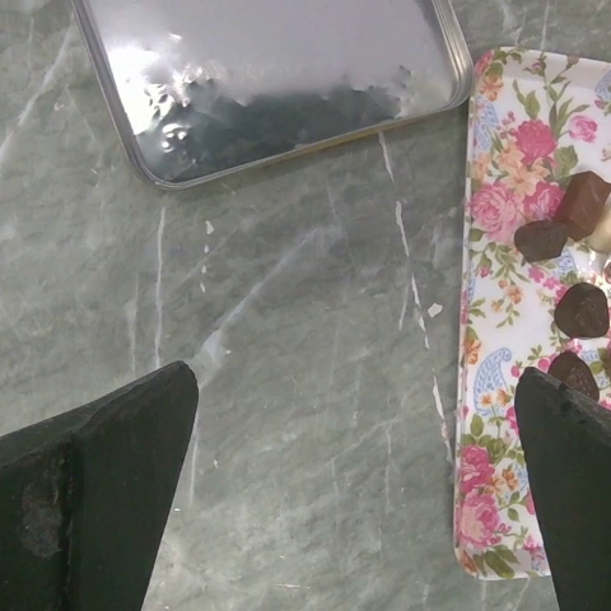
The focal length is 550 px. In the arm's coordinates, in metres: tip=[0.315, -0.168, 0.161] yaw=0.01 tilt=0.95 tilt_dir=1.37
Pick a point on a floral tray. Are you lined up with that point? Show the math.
Floral tray: pixel (493, 509)
Where the gripper would land if lowered vertically: (285, 351)
Gap right in the picture ≈ 0.121 m
Gap up in the picture ≈ -0.091 m
Picture right, in the arm's axes = (cos(yaw), sin(yaw)) = (cos(0.01), sin(0.01)) = (1.000, 0.010)
Picture up, in the arm's axes = (-sin(yaw), cos(yaw)) = (-0.010, 1.000)
Move = gap right · picture right + gap up · picture up = 0.121 · (1.000, 0.010) + (-0.091) · (-0.010, 1.000) = (0.122, -0.090) m
New position = tip + move = (0.315, -0.168) + (0.122, -0.090) = (0.437, -0.258) m
Distance to move = √(0.122² + (-0.090)²) = 0.152 m
Lined up (within 0.02 m)? 0.152 ≥ 0.02, so no
